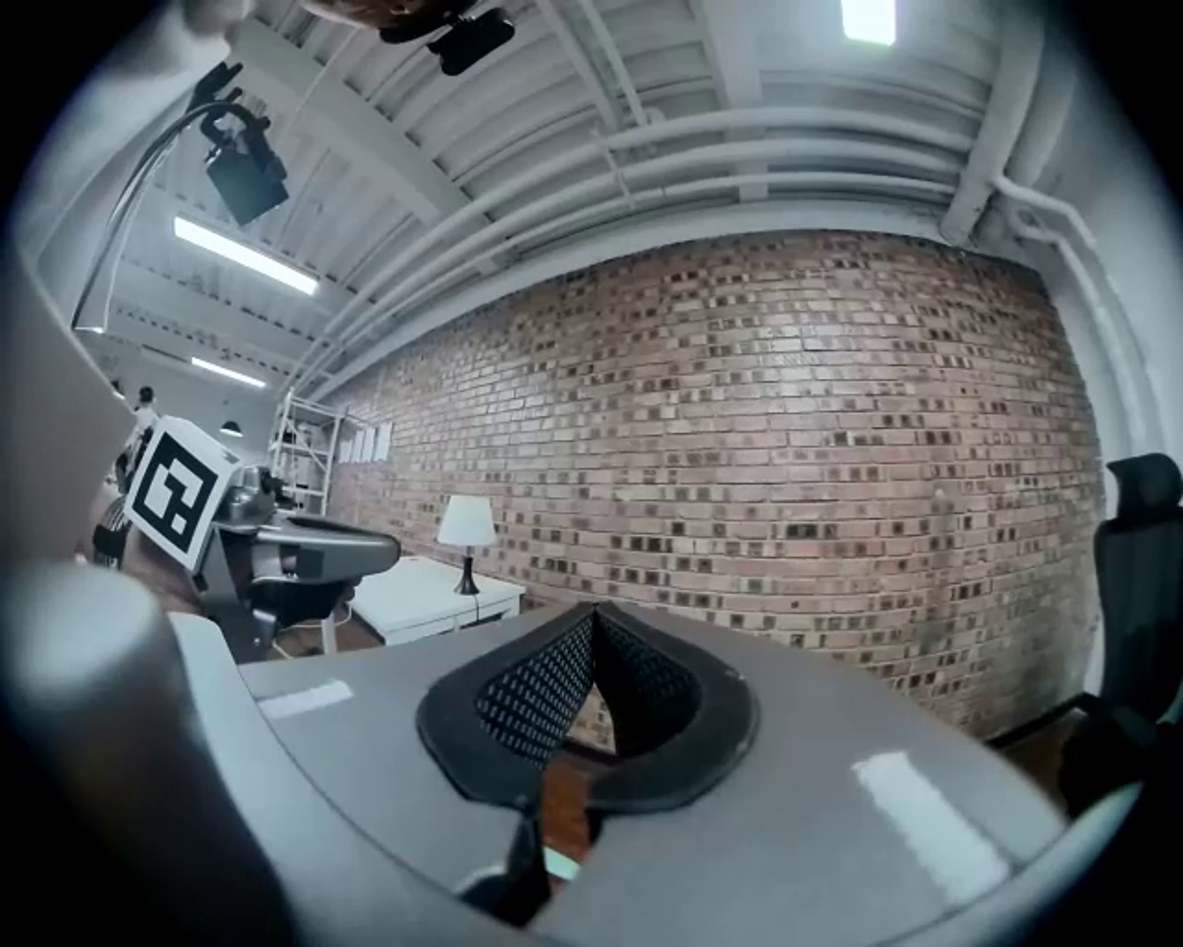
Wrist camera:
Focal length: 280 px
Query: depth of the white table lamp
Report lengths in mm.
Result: 929
